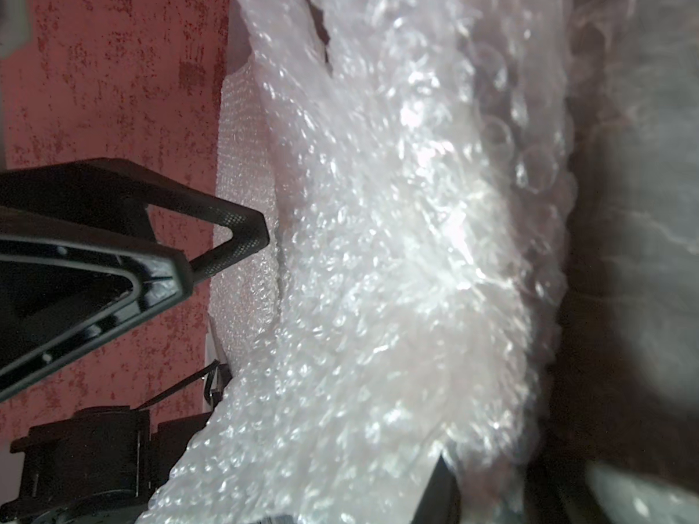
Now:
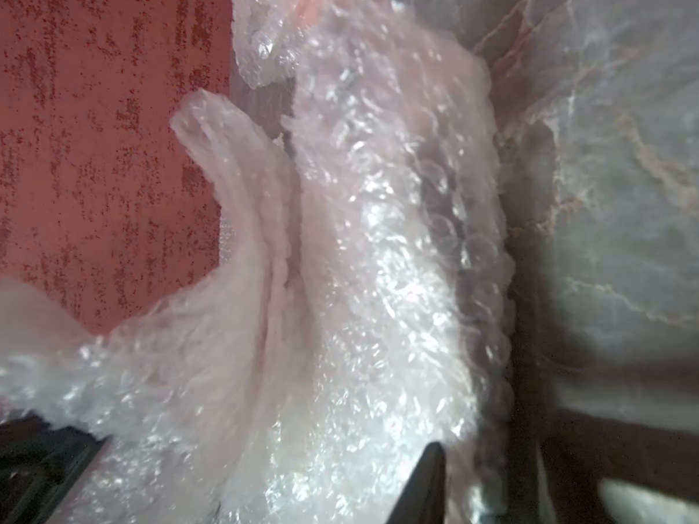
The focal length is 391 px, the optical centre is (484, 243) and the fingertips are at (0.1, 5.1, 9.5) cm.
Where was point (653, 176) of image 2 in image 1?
out of view
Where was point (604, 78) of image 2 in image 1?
out of view
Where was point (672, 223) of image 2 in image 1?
out of view
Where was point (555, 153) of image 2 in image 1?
[605, 62]
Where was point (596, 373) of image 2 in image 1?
[618, 304]
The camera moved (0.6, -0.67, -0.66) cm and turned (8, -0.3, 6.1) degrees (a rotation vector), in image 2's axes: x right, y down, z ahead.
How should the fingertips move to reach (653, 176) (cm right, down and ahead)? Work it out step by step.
Same point in image 1: out of view, so can't triangulate
Depth ≈ 7.8 cm
Right of the camera = (x - centre x) × depth / focal length = (653 - 484) × 7.8 / 391 = 3.4 cm
Down from the camera = (y - centre y) × depth / focal length = (176 - 243) × 7.8 / 391 = -1.3 cm
From the fingertips = (right, down, depth) - fingertips = (3.4, -1.3, 7.8) - (0.1, 5.1, 9.5) = (3.3, -6.4, -1.7) cm
Is that point where the fingertips would close? no
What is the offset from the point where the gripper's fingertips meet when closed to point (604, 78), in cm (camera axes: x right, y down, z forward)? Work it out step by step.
Same point in image 1: out of view, so can't triangulate
Depth ≈ 8.7 cm
Right of the camera ≈ 2.7 cm
Down from the camera ≈ -3.4 cm
From the fingertips = (right, down, depth) - fingertips = (2.7, -3.4, 8.7) - (0.1, 5.1, 9.5) = (2.6, -8.5, -0.8) cm
Is that point where the fingertips would close? no
